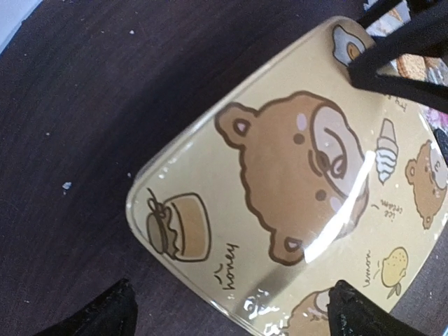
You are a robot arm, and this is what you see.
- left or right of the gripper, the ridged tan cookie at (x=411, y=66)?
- right
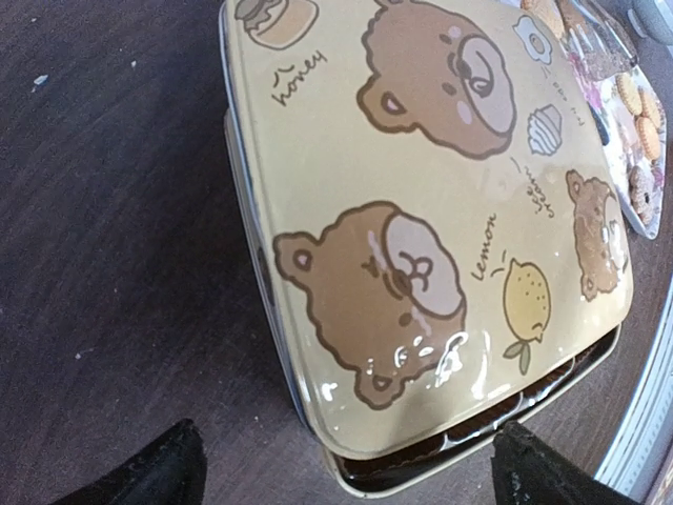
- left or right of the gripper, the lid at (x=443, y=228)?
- right
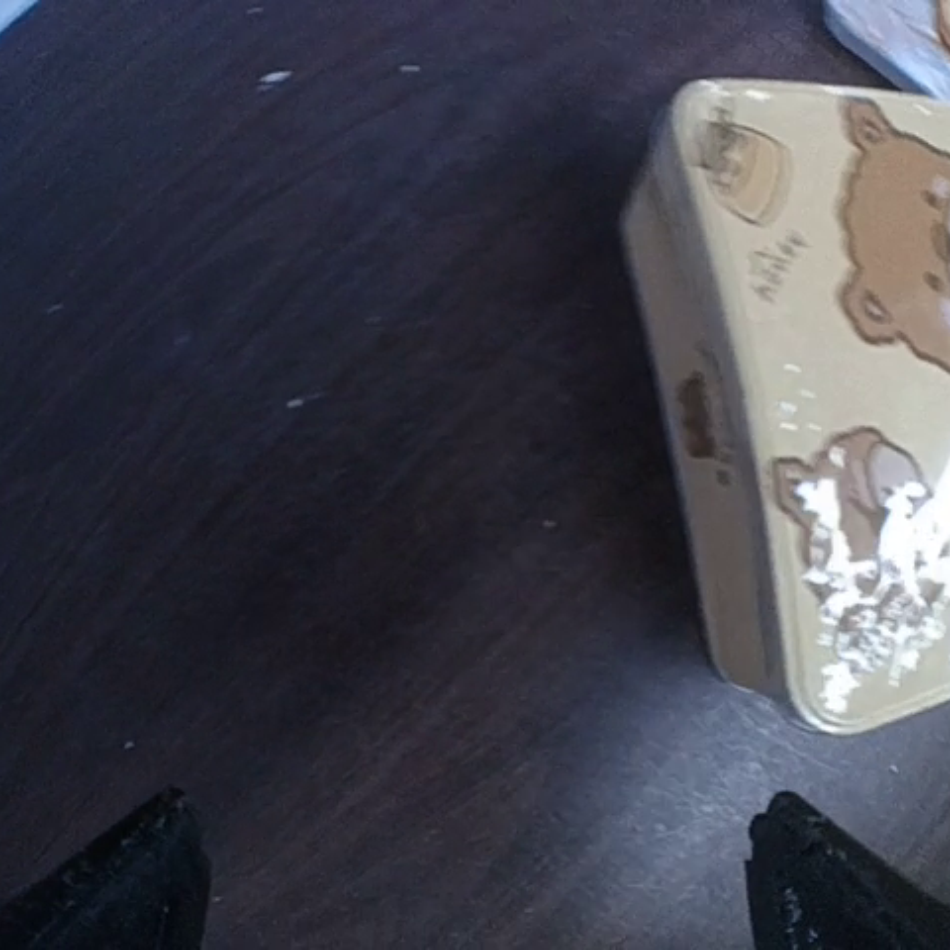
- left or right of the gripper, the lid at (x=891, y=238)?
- right
